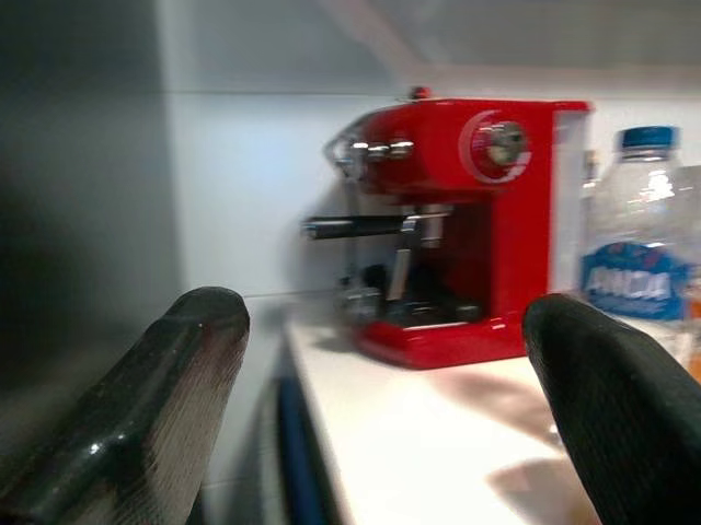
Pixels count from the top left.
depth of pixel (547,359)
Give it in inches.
It's roughly 4 in from the lens.

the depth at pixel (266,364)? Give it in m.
0.65 m.

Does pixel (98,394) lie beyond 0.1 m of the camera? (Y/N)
N

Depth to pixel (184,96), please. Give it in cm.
Estimated at 57 cm.

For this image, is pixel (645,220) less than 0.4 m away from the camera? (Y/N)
Y

